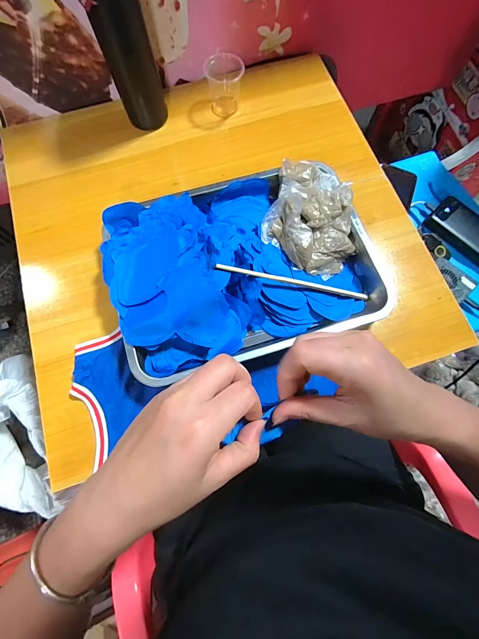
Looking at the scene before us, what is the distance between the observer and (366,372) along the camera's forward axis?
18.5 centimetres

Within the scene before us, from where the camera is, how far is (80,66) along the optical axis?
1.712 feet

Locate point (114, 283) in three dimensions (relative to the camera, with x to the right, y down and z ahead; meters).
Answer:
(-0.164, -0.047, 0.389)

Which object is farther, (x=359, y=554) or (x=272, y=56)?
(x=272, y=56)

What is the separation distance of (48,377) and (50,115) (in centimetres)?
50.7

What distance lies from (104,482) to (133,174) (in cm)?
49.7

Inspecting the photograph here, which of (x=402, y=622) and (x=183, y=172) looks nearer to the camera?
(x=402, y=622)

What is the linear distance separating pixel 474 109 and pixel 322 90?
641 mm

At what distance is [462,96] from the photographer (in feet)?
3.074

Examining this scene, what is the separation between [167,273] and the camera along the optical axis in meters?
0.376

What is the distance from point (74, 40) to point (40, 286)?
413mm

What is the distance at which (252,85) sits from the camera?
1.975 ft

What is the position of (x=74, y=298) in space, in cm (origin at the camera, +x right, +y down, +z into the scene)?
(-24.5, -3.1, 44.2)

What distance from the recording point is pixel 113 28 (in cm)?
42.0

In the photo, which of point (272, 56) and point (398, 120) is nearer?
point (272, 56)

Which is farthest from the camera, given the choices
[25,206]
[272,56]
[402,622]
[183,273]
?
[272,56]

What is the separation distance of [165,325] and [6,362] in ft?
1.884

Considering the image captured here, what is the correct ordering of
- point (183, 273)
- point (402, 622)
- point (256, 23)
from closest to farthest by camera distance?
point (402, 622) < point (183, 273) < point (256, 23)

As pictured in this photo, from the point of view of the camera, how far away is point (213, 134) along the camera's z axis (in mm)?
547

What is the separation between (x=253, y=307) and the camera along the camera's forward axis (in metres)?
0.397

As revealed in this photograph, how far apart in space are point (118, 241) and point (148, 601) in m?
0.461

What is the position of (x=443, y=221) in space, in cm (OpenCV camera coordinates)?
(40.5, -19.4, 59.3)

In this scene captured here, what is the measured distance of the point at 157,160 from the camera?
52.6 centimetres
